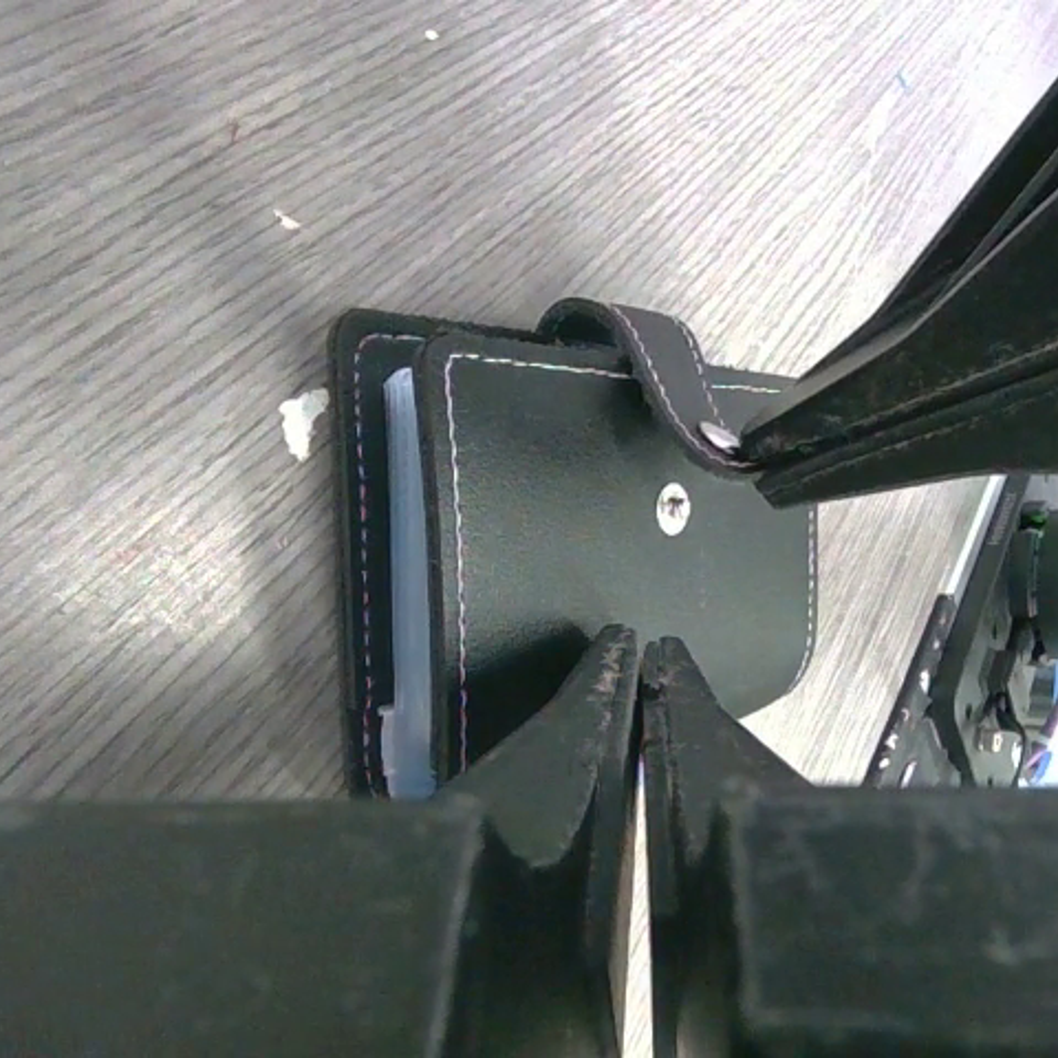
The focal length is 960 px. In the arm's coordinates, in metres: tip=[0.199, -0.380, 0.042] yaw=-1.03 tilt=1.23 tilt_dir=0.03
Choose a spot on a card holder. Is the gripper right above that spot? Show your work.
Card holder: pixel (589, 530)
Going straight down, the gripper lands at: (509, 646)
Gap right in the picture ≈ -0.009 m, ignoring height (the point only appears right of the landing spot because of the viewpoint)
Gap up in the picture ≈ 0.018 m
Picture right, in the arm's axes = (cos(yaw), sin(yaw)) = (cos(-1.03), sin(-1.03)) = (0.515, -0.857)
Picture up, in the arm's axes = (-sin(yaw), cos(yaw)) = (0.857, 0.515)
Move = gap right × picture right + gap up × picture up = -0.009 × (0.515, -0.857) + 0.018 × (0.857, 0.515) = (0.011, 0.017) m
Target = tip + move = (0.199, -0.380) + (0.011, 0.017) = (0.210, -0.363) m
Length of the move = √(0.011² + 0.017²) = 0.02025 m
Lined up (within 0.02 m)? 0.02025 ≥ 0.02, so no
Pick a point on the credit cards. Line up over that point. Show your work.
Credit cards: pixel (404, 578)
Going straight down, the gripper lands at: (509, 646)
Gap right in the picture ≈ -0.035 m
Gap up in the picture ≈ 0.011 m
Picture right, in the arm's axes = (cos(yaw), sin(yaw)) = (cos(-1.03), sin(-1.03)) = (0.515, -0.857)
Picture up, in the arm's axes = (-sin(yaw), cos(yaw)) = (0.857, 0.515)
Move = gap right × picture right + gap up × picture up = -0.035 × (0.515, -0.857) + 0.011 × (0.857, 0.515) = (-0.009, 0.036) m
Target = tip + move = (0.199, -0.380) + (-0.009, 0.036) = (0.190, -0.344) m
Length of the move = √((-0.009)² + 0.036²) = 0.037 m
Lined up already (within 0.02 m)? 0.037 ≥ 0.02, so no
